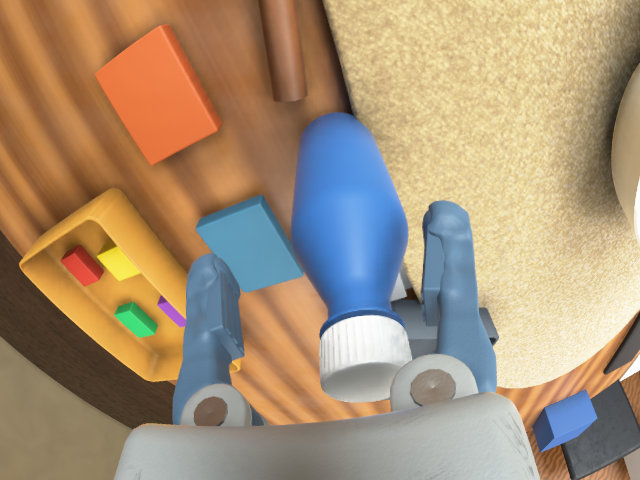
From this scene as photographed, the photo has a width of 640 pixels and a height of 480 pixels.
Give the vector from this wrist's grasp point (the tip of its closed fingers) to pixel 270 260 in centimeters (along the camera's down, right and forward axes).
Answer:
(1.3, -4.2, 14.4)

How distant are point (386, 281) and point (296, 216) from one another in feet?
0.152

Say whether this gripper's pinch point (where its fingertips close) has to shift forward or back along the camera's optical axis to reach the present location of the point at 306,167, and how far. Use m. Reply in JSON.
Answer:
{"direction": "forward", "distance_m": 0.034}

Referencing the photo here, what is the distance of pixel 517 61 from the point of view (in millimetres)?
167

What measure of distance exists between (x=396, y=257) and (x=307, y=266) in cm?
3.4

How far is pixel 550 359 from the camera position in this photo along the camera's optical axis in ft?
1.384

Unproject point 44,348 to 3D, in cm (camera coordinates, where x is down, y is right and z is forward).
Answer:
(89.1, -226.3, 195.2)

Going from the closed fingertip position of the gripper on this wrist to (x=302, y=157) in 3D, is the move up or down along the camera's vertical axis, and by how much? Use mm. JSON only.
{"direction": "up", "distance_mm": 48}

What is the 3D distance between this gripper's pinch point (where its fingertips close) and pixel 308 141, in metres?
0.085

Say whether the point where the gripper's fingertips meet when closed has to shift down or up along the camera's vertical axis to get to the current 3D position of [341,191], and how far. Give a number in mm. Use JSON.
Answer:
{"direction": "up", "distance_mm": 23}

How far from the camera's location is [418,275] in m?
0.285

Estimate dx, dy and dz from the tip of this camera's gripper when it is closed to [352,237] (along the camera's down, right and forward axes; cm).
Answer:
(-0.5, 1.0, -0.8)

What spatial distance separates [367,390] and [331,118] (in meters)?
0.157

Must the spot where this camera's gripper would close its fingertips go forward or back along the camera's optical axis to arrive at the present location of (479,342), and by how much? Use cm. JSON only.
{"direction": "back", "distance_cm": 5.7}

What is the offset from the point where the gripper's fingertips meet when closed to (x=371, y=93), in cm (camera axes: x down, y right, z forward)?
(-9.3, 3.0, 6.4)

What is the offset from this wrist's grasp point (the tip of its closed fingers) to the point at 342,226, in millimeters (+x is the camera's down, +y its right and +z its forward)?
(-9, 6, -5)

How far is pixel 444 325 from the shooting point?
0.073m

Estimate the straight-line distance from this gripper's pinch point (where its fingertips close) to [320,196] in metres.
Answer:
0.022

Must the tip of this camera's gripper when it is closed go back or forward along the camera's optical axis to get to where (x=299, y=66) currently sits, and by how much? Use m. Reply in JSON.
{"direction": "forward", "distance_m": 0.050}

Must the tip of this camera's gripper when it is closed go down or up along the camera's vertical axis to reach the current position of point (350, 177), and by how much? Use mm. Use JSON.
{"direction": "up", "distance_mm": 29}
